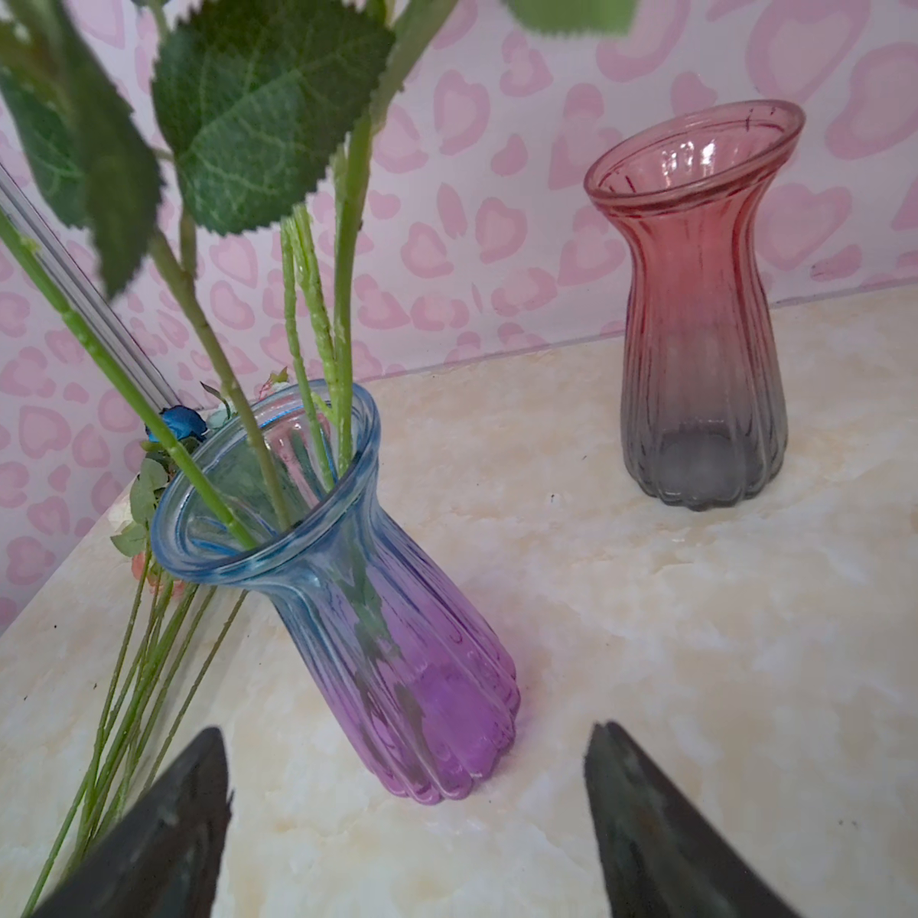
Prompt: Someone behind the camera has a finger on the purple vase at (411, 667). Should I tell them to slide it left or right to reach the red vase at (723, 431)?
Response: right

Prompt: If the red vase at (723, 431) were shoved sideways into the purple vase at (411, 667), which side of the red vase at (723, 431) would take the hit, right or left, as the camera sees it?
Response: left

